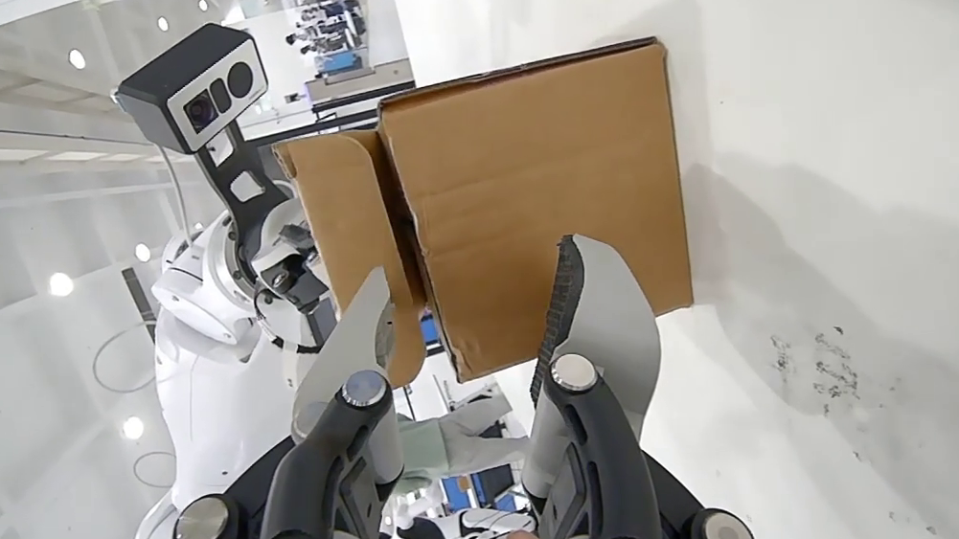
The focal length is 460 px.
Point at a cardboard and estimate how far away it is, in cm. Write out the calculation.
Location: (486, 168)
Edges: (331, 272), (676, 154)
Size in pixels = sqrt((676 - 331)^2 + (272 - 154)^2) = 365 px
Actual size ≈ 10.9 cm
Distance from the camera = focal length * actual size / size in pixels = 460 * 10.9 / 365 = 13.7 cm
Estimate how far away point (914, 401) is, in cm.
8.0
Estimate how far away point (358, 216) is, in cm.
13.7
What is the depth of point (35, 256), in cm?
406.4
